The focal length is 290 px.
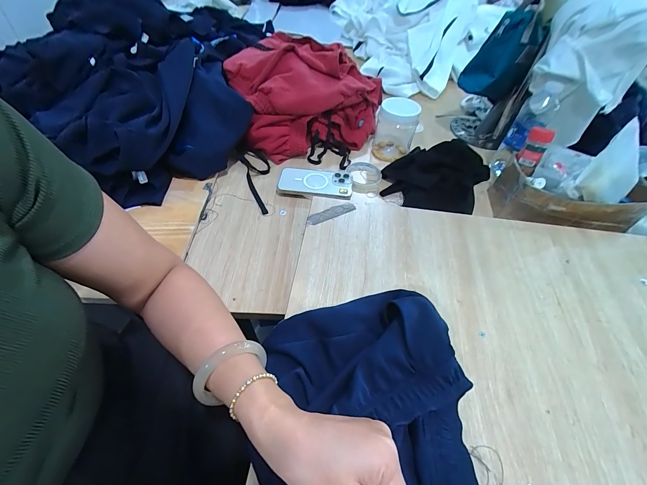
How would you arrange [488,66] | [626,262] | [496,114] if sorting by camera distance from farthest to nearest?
[496,114], [488,66], [626,262]

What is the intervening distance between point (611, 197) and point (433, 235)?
12.65 inches

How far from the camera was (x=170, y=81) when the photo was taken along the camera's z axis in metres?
0.636

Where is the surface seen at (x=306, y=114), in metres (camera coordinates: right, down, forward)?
(-0.040, -0.302, 0.675)

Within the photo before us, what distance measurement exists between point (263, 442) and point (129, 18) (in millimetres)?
888

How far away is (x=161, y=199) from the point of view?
0.583 meters

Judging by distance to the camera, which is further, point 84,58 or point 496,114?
point 496,114

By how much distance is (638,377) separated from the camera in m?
0.375

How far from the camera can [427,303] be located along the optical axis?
373mm

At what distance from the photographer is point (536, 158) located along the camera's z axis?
560 millimetres

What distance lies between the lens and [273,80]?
66.1 centimetres

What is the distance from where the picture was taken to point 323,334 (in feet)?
1.261

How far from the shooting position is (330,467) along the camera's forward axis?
0.193 metres

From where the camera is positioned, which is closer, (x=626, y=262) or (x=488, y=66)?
(x=626, y=262)

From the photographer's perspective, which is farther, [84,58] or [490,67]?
[490,67]

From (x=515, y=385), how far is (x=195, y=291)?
41.1 cm

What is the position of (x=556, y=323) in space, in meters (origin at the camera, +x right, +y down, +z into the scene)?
(0.342, 0.120, 0.421)

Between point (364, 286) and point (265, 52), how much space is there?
67.4 centimetres

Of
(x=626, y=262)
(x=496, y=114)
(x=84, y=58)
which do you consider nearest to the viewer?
(x=626, y=262)

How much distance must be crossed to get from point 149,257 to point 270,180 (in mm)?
397

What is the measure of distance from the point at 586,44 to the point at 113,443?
3.149ft

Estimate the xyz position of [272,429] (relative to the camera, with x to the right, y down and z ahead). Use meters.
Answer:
(-0.038, 0.140, 0.214)

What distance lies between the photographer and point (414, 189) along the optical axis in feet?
2.121
